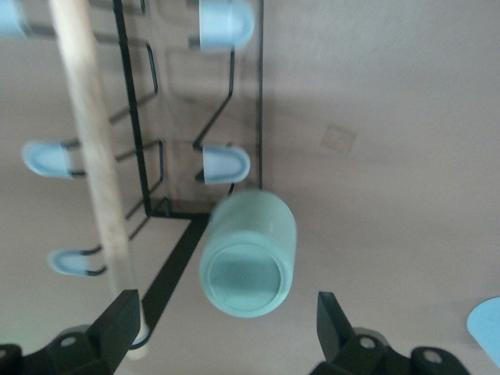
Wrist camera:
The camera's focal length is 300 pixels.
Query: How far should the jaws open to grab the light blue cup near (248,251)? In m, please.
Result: It measures about 0.057 m.
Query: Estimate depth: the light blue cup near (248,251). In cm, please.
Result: The camera is 18.2 cm from the light blue cup near (248,251).
